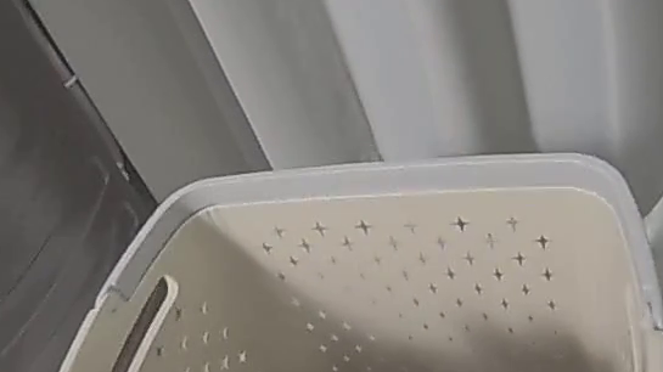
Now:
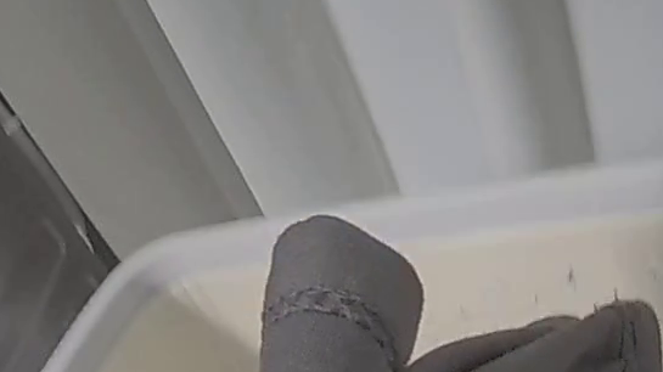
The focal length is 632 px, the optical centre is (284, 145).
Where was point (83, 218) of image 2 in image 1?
[122, 156]
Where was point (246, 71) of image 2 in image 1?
[258, 52]
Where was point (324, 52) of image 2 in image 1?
[320, 40]
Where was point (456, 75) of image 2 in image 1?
[417, 69]
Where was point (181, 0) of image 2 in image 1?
out of view
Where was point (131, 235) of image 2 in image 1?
[160, 171]
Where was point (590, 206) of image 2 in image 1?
[469, 181]
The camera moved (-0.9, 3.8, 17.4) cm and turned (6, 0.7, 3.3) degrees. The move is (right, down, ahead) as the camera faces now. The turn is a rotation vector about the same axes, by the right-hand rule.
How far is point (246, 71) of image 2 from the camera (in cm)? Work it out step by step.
Same point in image 1: (258, 52)
Lens distortion: small
With the camera's turn undone = (258, 52) rotated by (-6, -0.7, -3.3) degrees = (247, 121)
Shift in y = 121 - 71 = 50 px
Pixels from centre = 121 - 145 = -24 px
Depth = (focal length * move down - pixels from centre * move ahead) / shift = (632 * 3.8 - (-24) * 17.4) / 50 = (2401.6 - (-417.6)) / 50 = 2819.2 / 50 = 56.4 cm
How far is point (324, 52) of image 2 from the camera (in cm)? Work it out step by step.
Same point in image 1: (320, 40)
Lens distortion: small
With the camera's turn undone = (320, 40) rotated by (-6, -0.7, -3.3) degrees = (308, 105)
Shift in y = 105 - 52 = 53 px
Pixels from centre = 105 - 145 = -40 px
Depth = (focal length * move down - pixels from centre * move ahead) / shift = (632 * 3.8 - (-40) * 17.4) / 53 = (2401.6 - (-696)) / 53 = 3097.6 / 53 = 58.4 cm
